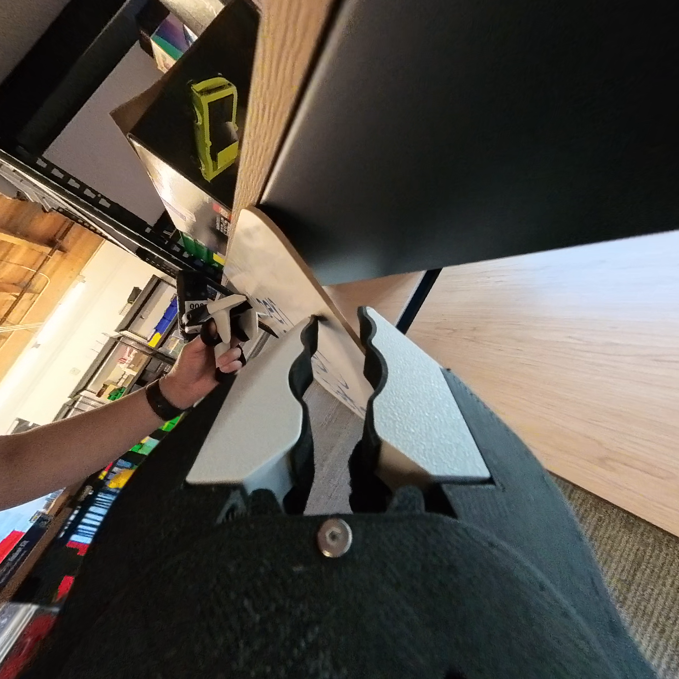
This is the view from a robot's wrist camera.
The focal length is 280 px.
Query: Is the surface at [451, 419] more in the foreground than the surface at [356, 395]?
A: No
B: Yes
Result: B
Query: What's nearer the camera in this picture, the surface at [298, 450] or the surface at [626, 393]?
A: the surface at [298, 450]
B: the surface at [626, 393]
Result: A
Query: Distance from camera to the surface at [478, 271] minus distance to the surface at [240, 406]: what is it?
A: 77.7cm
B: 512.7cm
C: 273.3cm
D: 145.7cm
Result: A
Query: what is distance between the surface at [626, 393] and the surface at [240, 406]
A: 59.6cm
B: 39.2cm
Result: A
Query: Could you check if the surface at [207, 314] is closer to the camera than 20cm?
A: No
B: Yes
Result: A
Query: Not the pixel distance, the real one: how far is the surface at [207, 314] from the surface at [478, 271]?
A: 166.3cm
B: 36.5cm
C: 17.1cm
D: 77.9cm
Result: D
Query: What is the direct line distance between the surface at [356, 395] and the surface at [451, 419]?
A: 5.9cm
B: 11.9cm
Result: B
